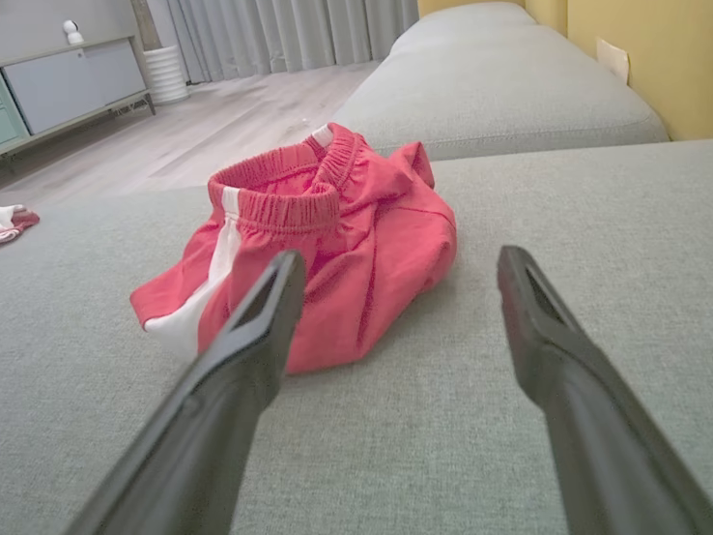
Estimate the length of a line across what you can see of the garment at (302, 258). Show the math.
Physical span ≈ 18.0 cm
Opposite edges: (143, 327), (441, 199)
Span in pixels = √((441 − 143)² + (327 − 199)²) = 324 px
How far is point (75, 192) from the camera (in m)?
1.909
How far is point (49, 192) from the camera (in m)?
1.961
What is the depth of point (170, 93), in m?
3.427
